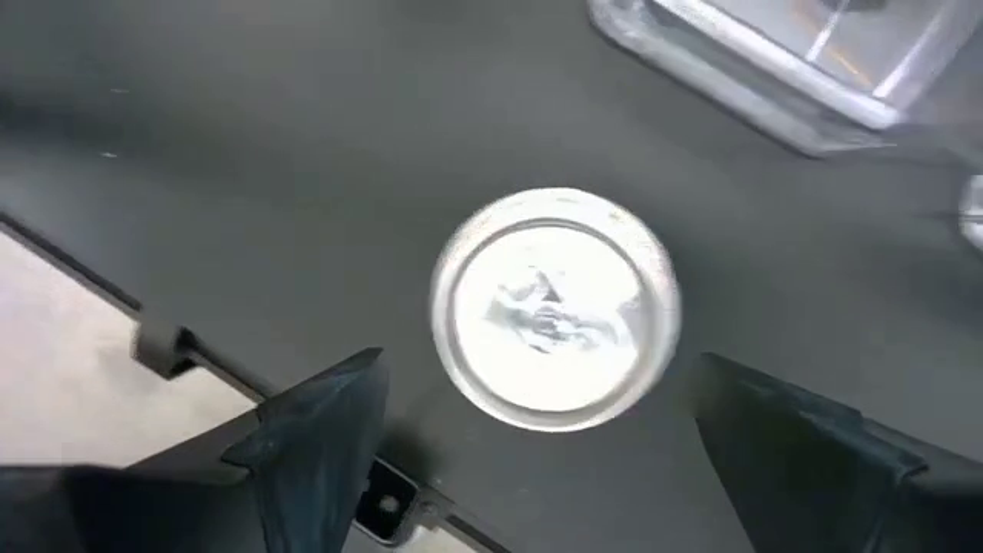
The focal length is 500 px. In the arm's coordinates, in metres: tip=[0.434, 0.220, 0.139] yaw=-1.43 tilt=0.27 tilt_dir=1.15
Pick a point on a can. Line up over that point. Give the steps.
Can: pixel (555, 291)
Spot straight below the gripper: (554, 328)
Error right in the picture ≈ 0.000 m
Error up in the picture ≈ 0.009 m
Picture right, in the arm's axes = (cos(yaw), sin(yaw)) = (cos(-1.43), sin(-1.43)) = (0.140, -0.990)
Picture up, in the arm's axes = (-sin(yaw), cos(yaw)) = (0.990, 0.140)
Move = error right · picture right + error up · picture up = 0.000 · (0.140, -0.990) + 0.009 · (0.990, 0.140) = (0.009, 0.001) m
Target = tip + move = (0.434, 0.220) + (0.009, 0.001) = (0.443, 0.221) m
Length of the move = √(0.009² + 0.001²) = 0.009 m
Lined up before moving (within 0.02 m)? 0.009 < 0.02, so yes
